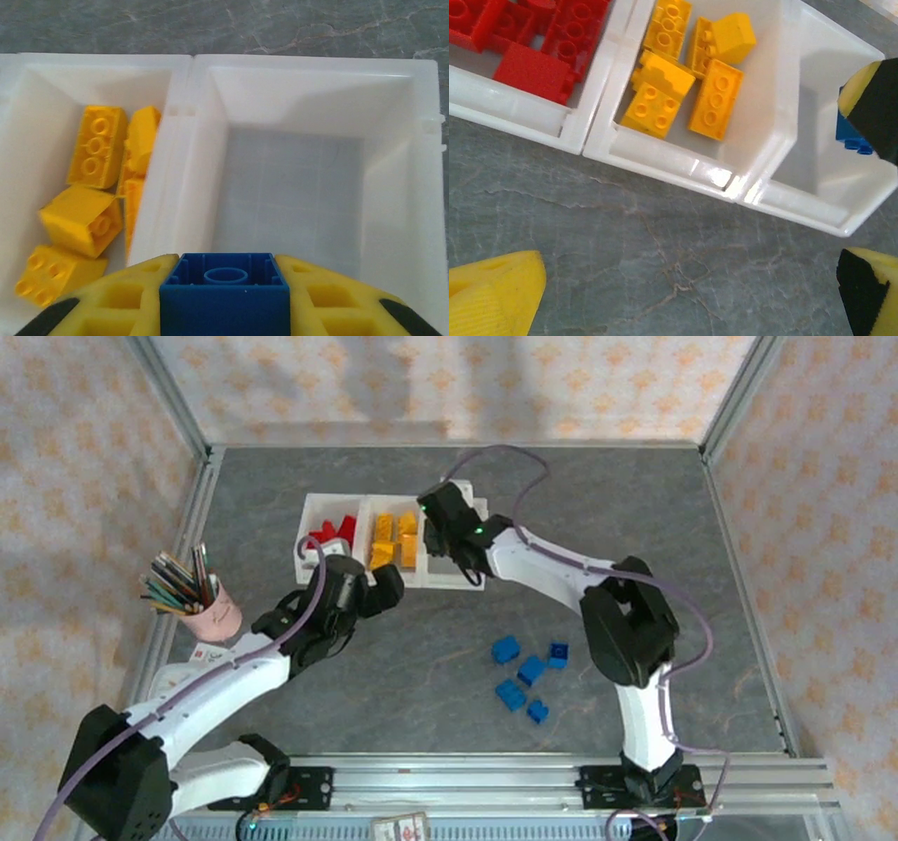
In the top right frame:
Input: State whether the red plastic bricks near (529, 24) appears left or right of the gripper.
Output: left
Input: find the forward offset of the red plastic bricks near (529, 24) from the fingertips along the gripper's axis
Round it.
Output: around 0.16 m
